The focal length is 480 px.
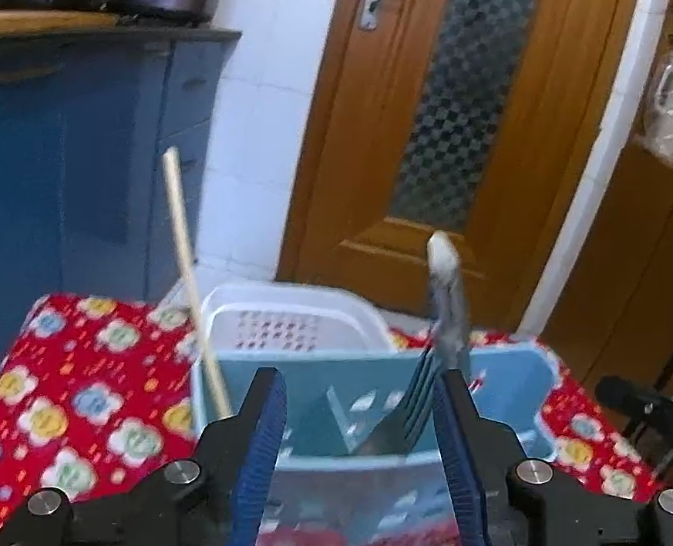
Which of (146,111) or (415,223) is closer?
(146,111)

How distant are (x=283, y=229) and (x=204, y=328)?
1.373 meters

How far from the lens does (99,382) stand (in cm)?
34.6

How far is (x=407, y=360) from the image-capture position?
0.239 m

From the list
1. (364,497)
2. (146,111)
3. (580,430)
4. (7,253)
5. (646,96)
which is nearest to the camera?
(364,497)

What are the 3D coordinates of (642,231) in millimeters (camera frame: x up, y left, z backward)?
(101, -775, -1027)

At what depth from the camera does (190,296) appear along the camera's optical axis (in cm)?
20.2

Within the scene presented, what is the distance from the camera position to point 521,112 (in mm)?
1294

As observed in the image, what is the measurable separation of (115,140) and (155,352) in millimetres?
606

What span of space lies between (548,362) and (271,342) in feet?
0.712

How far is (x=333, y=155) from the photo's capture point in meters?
1.397

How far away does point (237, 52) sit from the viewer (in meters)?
1.301

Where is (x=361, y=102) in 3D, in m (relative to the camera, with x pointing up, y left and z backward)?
(0.496, -0.068, -1.319)

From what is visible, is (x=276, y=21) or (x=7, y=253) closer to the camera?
(x=7, y=253)

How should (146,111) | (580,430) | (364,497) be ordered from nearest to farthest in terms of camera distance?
1. (364,497)
2. (580,430)
3. (146,111)

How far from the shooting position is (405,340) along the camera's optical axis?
499 millimetres

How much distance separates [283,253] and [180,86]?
26.69 inches

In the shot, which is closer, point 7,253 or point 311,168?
point 7,253

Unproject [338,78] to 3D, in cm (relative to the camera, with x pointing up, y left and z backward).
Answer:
(56.1, 0.0, -129.4)

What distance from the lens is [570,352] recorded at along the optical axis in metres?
1.272

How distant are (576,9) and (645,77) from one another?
0.292 meters

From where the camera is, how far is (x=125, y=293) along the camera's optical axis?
1.083 meters

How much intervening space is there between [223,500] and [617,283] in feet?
4.175
